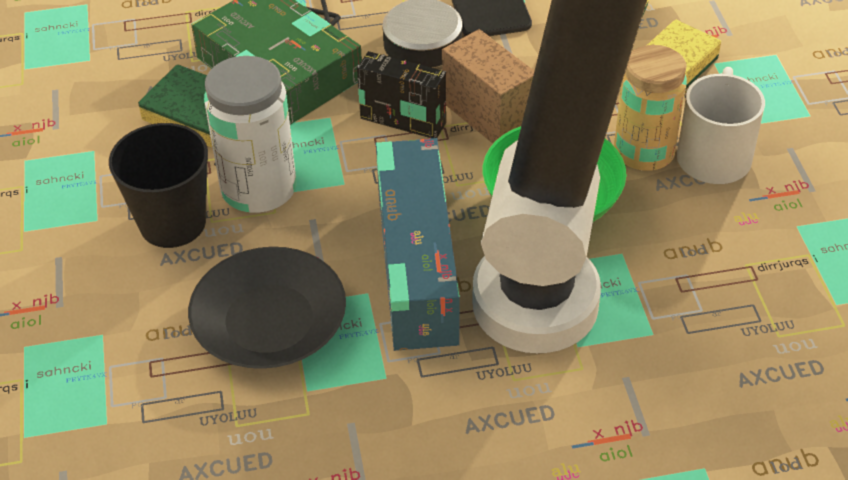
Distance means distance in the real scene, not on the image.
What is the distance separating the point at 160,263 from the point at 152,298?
1.68 inches

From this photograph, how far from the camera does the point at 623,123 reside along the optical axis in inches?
53.22

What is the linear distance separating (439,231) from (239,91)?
0.723 ft

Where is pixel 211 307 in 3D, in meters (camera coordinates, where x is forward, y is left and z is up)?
(1.261, 0.192, -0.061)

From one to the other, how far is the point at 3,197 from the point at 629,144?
2.019ft

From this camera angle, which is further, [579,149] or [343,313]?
[343,313]

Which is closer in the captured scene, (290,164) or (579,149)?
(579,149)

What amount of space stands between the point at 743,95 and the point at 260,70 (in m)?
0.471

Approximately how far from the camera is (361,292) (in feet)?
4.217

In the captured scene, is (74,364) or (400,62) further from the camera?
(400,62)

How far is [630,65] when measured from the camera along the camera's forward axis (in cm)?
131.2

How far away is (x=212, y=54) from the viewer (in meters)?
1.476

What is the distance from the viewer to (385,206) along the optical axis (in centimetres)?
126.4

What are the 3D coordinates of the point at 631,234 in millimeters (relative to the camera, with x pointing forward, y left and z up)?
(1328, -197, 5)

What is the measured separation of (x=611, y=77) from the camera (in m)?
1.024

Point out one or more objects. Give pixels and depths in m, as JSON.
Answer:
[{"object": "box", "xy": [402, 94], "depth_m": 1.391}, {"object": "jar", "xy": [250, 133], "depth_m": 1.270}]

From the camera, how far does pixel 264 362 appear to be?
47.70 inches

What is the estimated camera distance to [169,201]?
1.266 metres
